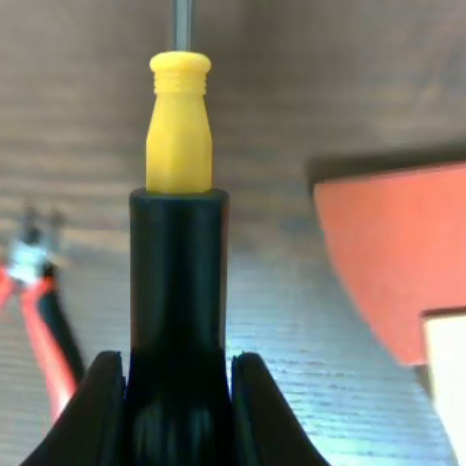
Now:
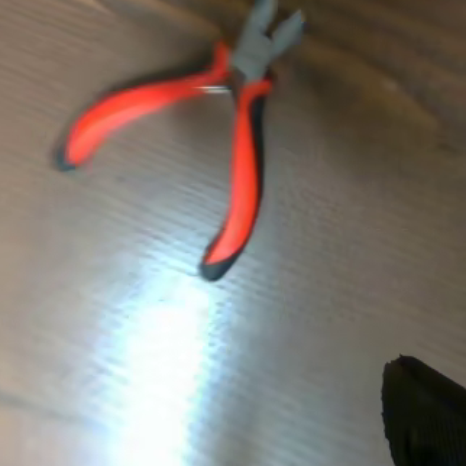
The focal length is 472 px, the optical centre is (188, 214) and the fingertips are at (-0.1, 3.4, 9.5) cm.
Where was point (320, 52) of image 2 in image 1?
[87, 236]
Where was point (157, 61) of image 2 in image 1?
out of view
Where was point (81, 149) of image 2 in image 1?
out of view
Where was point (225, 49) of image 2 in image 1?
[0, 267]
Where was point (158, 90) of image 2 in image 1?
out of view
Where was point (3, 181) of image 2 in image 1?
out of view
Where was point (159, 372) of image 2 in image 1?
out of view
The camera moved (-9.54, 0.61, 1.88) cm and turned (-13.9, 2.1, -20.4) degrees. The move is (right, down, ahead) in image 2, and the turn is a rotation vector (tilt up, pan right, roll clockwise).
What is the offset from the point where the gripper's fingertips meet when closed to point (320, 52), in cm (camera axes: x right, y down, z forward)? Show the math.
In image 1: (87, 236)
Lens distortion: small
Without the rotation = (87, 236) rotated by (13.9, -2.1, 20.4) degrees = (85, 81)
Disparity in x = 85 - 320 = -235 px
Pixels from centre = 85 - 188 = -103 px
Depth = (focal length * move right - pixels from centre * move ahead) / disparity = (472 * (-9.54) - (-103) * 1.88) / (-235) = (-4502.88 - (-193.64)) / (-235) = -4309.24 / (-235) = 18.3 cm
Right of the camera = (x - centre x) * depth / focal length = (320 - 188) * 18.3 / 472 = 5.1 cm
Down from the camera = (y - centre y) * depth / focal length = (52 - 214) * 18.3 / 472 = -6.3 cm
From the fingertips = (right, down, depth) - fingertips = (5.1, -6.3, 18.3) - (-0.1, 3.4, 9.5) = (5.2, -9.7, 8.8) cm
Would closing now pinch that exact spot? no
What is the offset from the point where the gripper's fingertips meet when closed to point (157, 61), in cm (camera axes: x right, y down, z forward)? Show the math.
In image 1: out of view, so can't triangulate
Estimated depth ~ 19.1 cm
Right of the camera = (x - centre x) * depth / focal length = (157 - 188) * 19.1 / 472 = -1.3 cm
Down from the camera = (y - centre y) * depth / focal length = (61 - 214) * 19.1 / 472 = -6.2 cm
From the fingertips = (right, down, depth) - fingertips = (-1.3, -6.2, 19.1) - (-0.1, 3.4, 9.5) = (-1.2, -9.6, 9.6) cm
Would closing now pinch that exact spot? no
